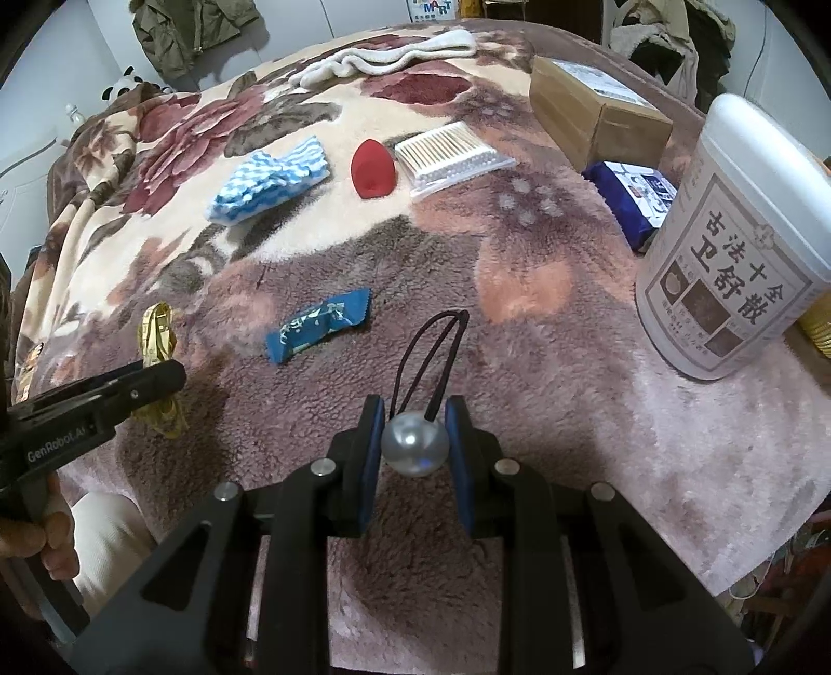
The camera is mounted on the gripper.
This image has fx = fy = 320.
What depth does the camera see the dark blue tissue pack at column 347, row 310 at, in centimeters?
20.0 cm.
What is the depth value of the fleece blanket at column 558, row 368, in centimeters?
14.9 cm.
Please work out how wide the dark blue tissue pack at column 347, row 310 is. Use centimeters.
2.1 cm.
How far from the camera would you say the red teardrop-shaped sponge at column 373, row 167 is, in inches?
9.6 in.
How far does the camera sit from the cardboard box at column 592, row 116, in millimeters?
187 mm.
